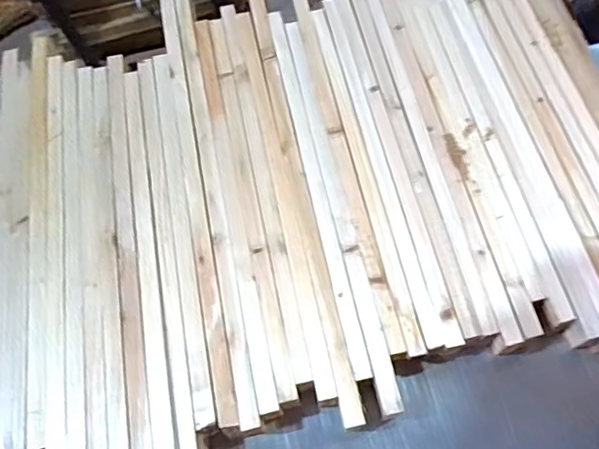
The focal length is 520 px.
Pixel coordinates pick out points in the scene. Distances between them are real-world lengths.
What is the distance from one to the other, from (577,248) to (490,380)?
0.535 feet

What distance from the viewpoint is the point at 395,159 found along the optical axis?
0.59 meters

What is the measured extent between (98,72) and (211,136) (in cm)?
18.3

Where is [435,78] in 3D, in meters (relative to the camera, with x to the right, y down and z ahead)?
(0.168, -0.180, 0.630)

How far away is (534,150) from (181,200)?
40.1 centimetres

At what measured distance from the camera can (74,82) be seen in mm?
675

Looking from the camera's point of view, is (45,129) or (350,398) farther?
(45,129)

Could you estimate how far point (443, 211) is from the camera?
55.6 cm

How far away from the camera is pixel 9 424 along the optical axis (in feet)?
1.65

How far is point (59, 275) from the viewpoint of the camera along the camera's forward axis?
56.1cm

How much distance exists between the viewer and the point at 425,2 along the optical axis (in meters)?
0.69

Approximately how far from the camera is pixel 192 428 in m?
0.49

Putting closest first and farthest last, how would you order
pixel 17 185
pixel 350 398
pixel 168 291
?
1. pixel 350 398
2. pixel 168 291
3. pixel 17 185

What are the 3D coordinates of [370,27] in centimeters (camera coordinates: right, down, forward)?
(9.3, -25.9, 67.5)

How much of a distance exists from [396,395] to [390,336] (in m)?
0.06

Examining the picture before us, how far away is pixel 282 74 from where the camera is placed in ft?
2.15

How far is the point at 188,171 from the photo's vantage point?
60.4cm

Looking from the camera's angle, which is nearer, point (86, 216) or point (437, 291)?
point (437, 291)

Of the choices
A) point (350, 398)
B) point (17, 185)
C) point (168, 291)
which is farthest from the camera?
point (17, 185)

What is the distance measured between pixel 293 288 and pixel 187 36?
376 millimetres

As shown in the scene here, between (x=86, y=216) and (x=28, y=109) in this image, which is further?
(x=28, y=109)

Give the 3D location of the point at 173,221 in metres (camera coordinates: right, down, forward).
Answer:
(-0.136, -0.003, 0.577)

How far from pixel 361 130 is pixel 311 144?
0.06 meters
